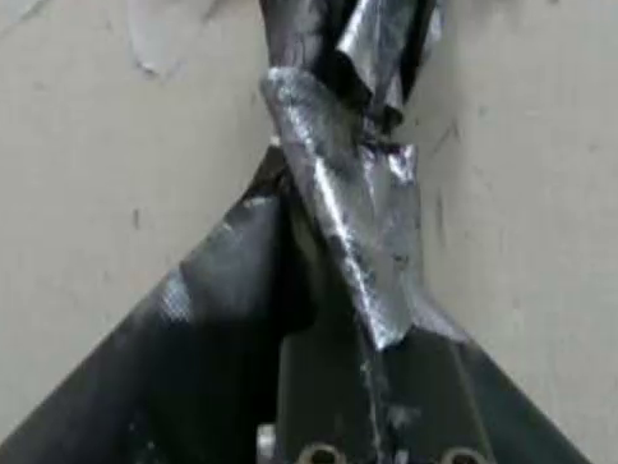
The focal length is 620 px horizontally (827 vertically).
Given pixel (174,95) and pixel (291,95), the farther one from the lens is pixel (174,95).
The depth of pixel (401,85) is 14cm.
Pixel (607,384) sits 15cm from the camera.
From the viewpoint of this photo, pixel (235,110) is 17cm away.
